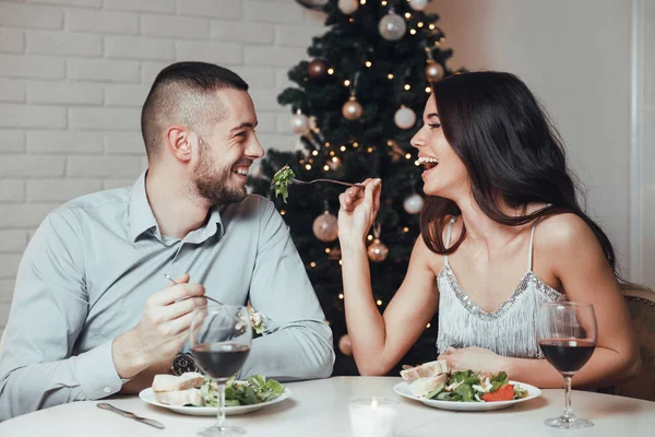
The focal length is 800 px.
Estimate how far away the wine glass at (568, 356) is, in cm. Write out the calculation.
Endpoints: (566, 301), (566, 429)
True size ≈ 21.2 cm
Size in pixels = 429 − 301 = 128 px
Distance from the camera = focal length × true size / size in pixels = 800 × 21.2 / 128 = 132.5 cm
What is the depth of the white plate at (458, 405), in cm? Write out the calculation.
Endpoints: (393, 391), (542, 391)
True size ≈ 26.9 cm
Size in pixels = 542 − 393 = 149 px
Distance from the camera = focal length × true size / size in pixels = 800 × 26.9 / 149 = 144.4 cm
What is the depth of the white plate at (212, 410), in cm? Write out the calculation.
Endpoints: (138, 396), (290, 396)
True size ≈ 26.7 cm
Size in pixels = 290 − 138 = 152 px
Distance from the camera = focal length × true size / size in pixels = 800 × 26.7 / 152 = 140.5 cm
